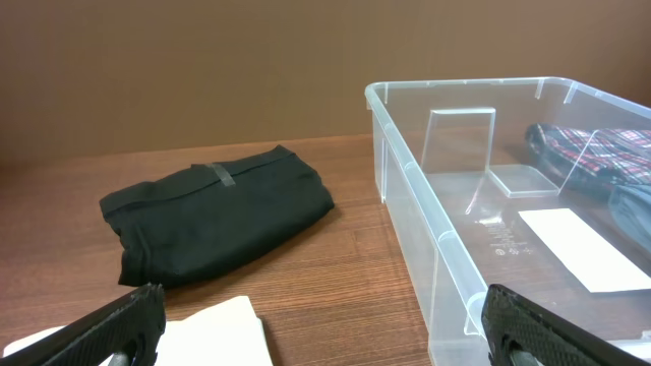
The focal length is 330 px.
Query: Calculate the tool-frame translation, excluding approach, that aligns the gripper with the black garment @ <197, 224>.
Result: left: 0.134 m / down: 0.117 m
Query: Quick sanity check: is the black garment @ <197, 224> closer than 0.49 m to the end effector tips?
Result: yes
